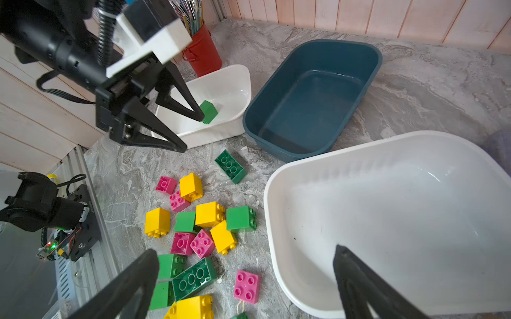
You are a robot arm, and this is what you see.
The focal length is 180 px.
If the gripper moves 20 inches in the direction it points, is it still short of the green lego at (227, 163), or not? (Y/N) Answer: N
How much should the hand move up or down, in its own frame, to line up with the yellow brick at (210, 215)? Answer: down: 13.1 centimetres
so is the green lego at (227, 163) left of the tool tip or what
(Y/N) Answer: Y
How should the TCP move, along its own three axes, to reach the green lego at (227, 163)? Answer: left: 2.8 centimetres; down: 8.3 centimetres; forward: 25.0 centimetres
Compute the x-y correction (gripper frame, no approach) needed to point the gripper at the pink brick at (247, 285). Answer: right: 0.8 centimetres; down: 17.2 centimetres
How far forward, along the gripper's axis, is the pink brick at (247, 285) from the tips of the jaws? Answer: about 8.3 centimetres
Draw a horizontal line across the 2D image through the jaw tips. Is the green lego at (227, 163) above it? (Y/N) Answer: Y
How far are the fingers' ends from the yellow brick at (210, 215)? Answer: about 21.8 centimetres
